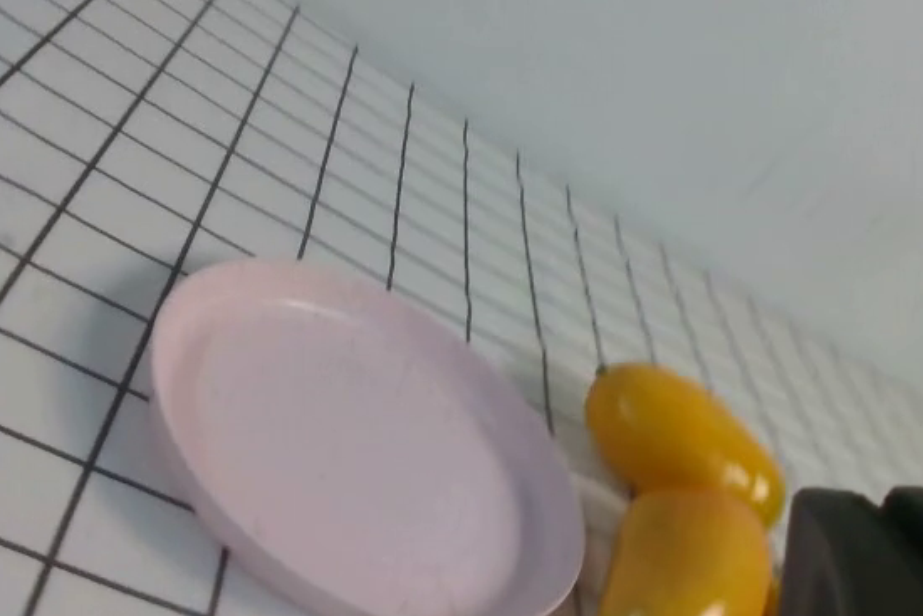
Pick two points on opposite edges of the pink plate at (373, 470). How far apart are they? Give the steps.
Actual span ≈ 17.9 cm
Opposite edges: (161, 310), (555, 605)
Span in the image = √((555 − 161)² + (605 − 310)²) = 492 px
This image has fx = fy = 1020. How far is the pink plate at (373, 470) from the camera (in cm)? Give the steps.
Distance from the camera = focal length × actual span ÷ span in the image = 1020 × 17.9 ÷ 492 = 37.1 cm
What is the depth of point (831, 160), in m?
0.760
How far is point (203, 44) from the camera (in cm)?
58.3
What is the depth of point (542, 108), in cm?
74.4
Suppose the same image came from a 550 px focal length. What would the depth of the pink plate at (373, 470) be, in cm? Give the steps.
Distance from the camera = focal length × actual span ÷ span in the image = 550 × 17.9 ÷ 492 = 20.0 cm
